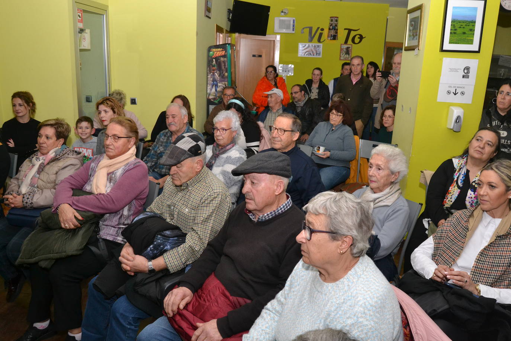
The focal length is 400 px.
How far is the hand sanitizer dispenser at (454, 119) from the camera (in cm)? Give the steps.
Edge pixels: (457, 106), (454, 131)
Real size ≈ 24.7 cm
Apparent size = sqrt((457 - 454)^2 + (131 - 106)^2) = 25 px
Distance from the camera = focal length * real size / apparent size = 400 * 24.7 / 25 = 395.2 cm
